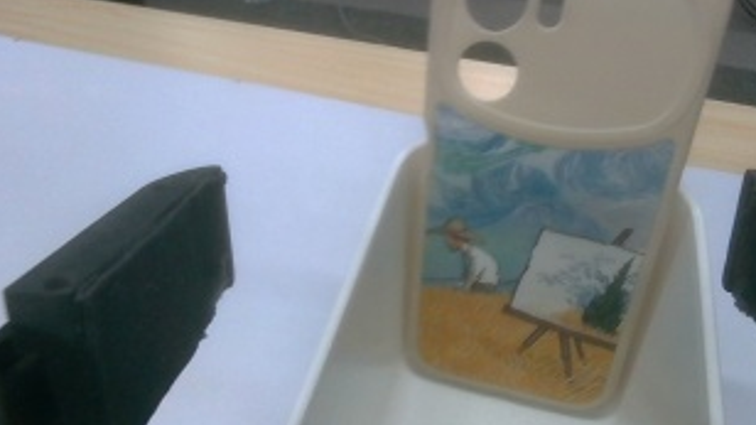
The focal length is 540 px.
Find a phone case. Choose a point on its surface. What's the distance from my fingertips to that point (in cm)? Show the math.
Where the fingertips would meet: pixel (468, 181), depth: about 11.2 cm
Phone case: pixel (597, 8), depth: about 14.9 cm
Forward = object depth - fingertip depth = 14.9 - 11.2 = 3.7 cm
Right of the fingertips: about 3.9 cm
Down from the fingertips: about -4.6 cm
Distance = sqrt(forward^2 + right^2 + down^2) = sqrt(3.7^2 + 3.9^2 + (-4.6)^2) = 7.1 cm
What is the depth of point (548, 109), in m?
0.162
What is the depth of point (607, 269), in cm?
17.7
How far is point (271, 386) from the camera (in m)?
0.223
